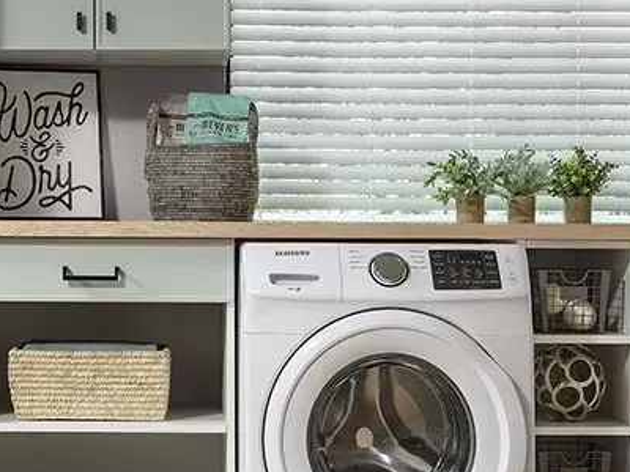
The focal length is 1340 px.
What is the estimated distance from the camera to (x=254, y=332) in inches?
107

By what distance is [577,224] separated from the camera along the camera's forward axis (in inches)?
118

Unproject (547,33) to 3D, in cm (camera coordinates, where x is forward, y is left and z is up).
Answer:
(351, -61, 53)

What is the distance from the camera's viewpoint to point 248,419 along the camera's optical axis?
2.70 metres

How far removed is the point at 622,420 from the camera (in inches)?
117

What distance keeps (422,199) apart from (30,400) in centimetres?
116

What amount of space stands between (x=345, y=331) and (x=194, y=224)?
0.43 m

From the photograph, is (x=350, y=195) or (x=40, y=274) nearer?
(x=40, y=274)

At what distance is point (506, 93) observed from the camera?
350 cm

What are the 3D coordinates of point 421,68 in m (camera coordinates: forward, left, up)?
(3.49, -0.28, 0.43)

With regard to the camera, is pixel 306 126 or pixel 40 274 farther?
pixel 306 126

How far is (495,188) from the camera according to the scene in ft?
10.8

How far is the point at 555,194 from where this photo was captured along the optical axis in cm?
324

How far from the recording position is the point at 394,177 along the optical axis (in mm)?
3481

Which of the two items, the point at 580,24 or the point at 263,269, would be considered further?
the point at 580,24

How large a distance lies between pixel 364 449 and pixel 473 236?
510mm

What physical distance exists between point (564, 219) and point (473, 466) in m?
0.88

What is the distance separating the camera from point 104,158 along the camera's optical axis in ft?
11.1

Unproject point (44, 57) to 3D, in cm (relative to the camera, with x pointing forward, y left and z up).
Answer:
(319, 64, 42)

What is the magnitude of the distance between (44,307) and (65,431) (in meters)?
0.52

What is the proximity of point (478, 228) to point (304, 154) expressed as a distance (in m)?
0.75
